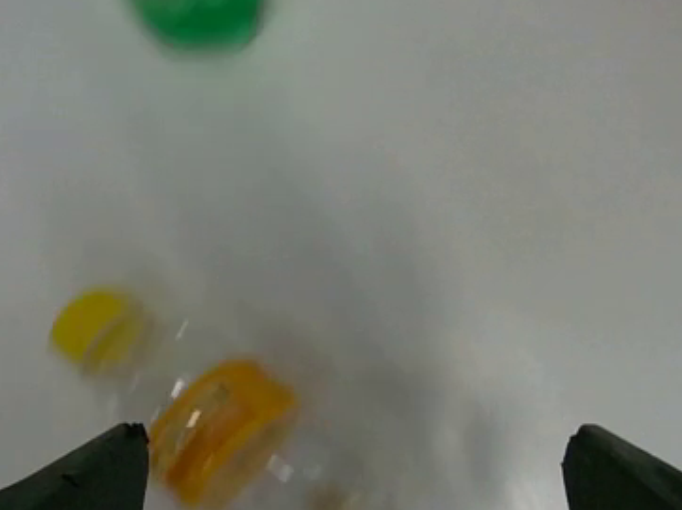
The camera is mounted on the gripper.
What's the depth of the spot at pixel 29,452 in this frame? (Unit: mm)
around 300 millimetres

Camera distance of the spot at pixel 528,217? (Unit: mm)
around 301 millimetres

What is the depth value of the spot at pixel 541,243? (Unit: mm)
around 299 millimetres

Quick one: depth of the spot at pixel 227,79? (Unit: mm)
around 324 millimetres

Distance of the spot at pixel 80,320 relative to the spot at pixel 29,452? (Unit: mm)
around 72 millimetres

